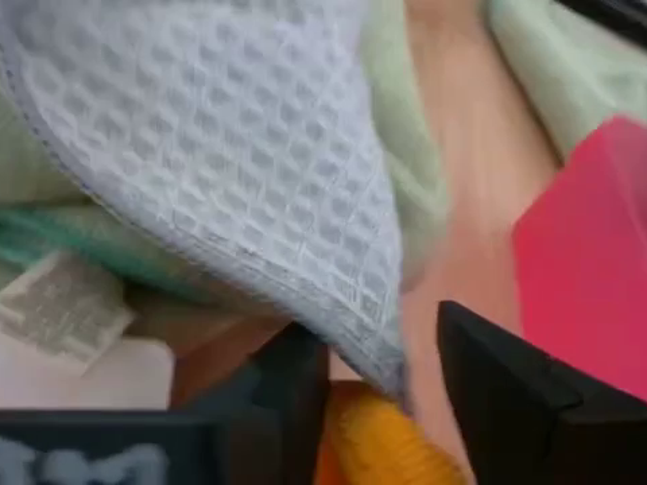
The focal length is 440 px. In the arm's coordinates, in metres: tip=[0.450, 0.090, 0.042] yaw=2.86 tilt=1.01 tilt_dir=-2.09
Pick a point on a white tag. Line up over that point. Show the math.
White tag: pixel (61, 314)
Where the gripper would land: (382, 319)
Gap right in the image: about -0.073 m
Gap up in the image: about -0.003 m
Image right, in the arm's axes = (cos(yaw), sin(yaw)) = (cos(2.86), sin(2.86)) = (-0.961, 0.278)
Image up, in the arm's axes = (-sin(yaw), cos(yaw)) = (-0.278, -0.961)
Move = gap right * image right + gap up * image up = -0.073 * (-0.961, 0.278) + (-0.003) * (-0.278, -0.961) = (0.071, -0.017) m
New position = tip + move = (0.450, 0.090) + (0.071, -0.017) = (0.521, 0.073) m
Length of the move = sqrt(0.071^2 + (-0.017)^2) = 0.073 m
Lined up already (within 0.02 m)? 0.073 >= 0.02, so no
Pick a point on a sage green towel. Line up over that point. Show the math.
Sage green towel: pixel (591, 80)
Where the gripper would land: (382, 319)
Gap right in the image: about 0.179 m
Gap up in the image: about 0.217 m
Image right, in the arm's axes = (cos(yaw), sin(yaw)) = (cos(2.86), sin(2.86)) = (-0.961, 0.278)
Image up, in the arm's axes = (-sin(yaw), cos(yaw)) = (-0.278, -0.961)
Move = gap right * image right + gap up * image up = 0.179 * (-0.961, 0.278) + 0.217 * (-0.278, -0.961) = (-0.232, -0.159) m
New position = tip + move = (0.450, 0.090) + (-0.232, -0.159) = (0.218, -0.069) m
Length of the move = sqrt((-0.232)^2 + (-0.159)^2) = 0.281 m
Lined up already (within 0.02 m)? 0.281 >= 0.02, so no
